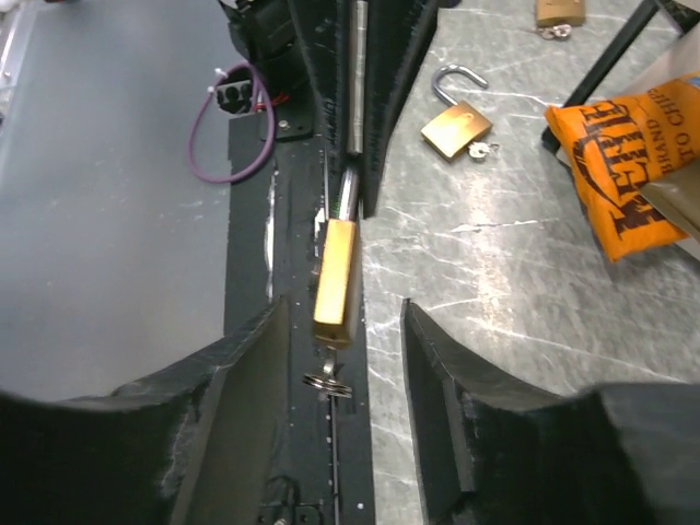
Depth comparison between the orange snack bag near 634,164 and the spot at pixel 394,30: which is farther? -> The orange snack bag near 634,164.
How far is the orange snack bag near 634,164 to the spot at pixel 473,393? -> 42 centimeters.
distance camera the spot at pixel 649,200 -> 39 centimeters.
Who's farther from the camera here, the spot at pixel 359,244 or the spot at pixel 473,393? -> The spot at pixel 359,244.
